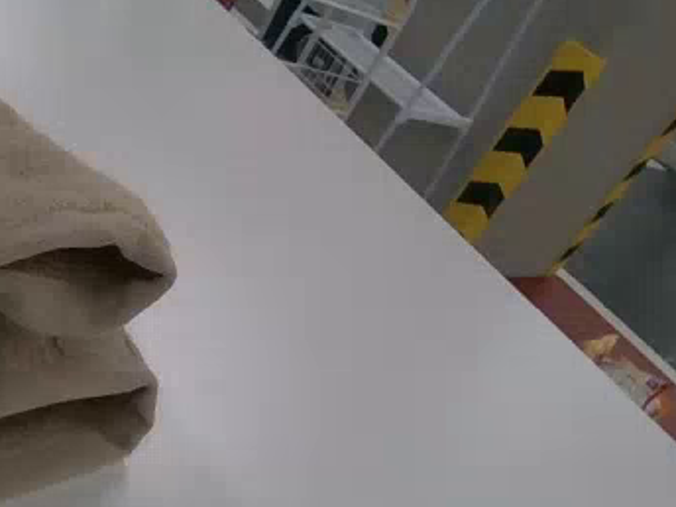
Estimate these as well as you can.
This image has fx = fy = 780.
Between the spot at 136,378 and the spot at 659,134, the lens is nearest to the spot at 136,378.
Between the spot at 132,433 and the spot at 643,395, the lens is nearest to the spot at 132,433.
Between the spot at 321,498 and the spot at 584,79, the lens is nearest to the spot at 321,498.
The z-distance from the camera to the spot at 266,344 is 33.7 centimeters.
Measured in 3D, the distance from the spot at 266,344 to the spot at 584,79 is 205.2 centimeters.
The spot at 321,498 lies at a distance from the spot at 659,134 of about 271.6 centimeters.
